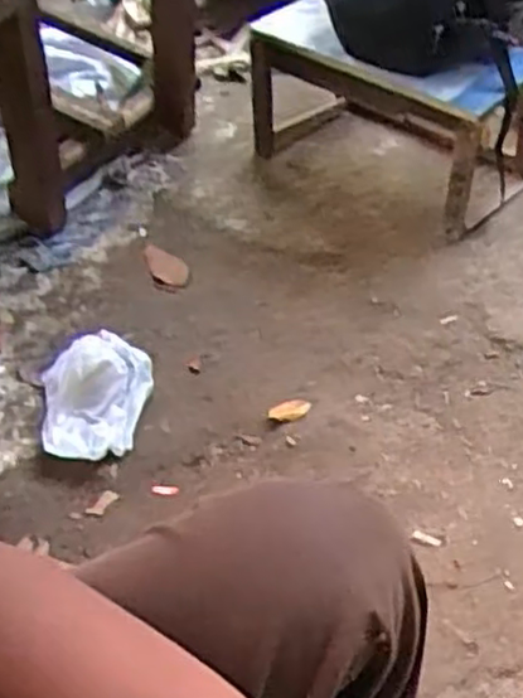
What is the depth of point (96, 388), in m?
1.04
